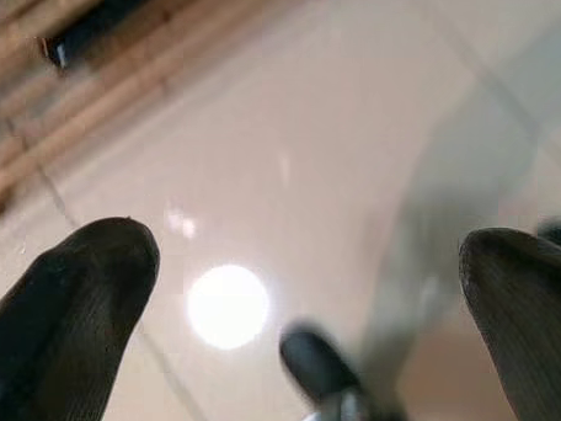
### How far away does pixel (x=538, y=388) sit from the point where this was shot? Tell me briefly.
Roughly 78 millimetres from the viewpoint.

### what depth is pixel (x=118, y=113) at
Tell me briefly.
Approximately 695 millimetres.

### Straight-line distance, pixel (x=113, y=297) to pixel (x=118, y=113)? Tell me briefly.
663 millimetres

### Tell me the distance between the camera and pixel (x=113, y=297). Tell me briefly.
81 millimetres or so.

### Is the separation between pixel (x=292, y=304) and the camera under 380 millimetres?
no

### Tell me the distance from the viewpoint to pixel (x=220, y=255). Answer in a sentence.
The camera is 670 millimetres from pixel (x=220, y=255).

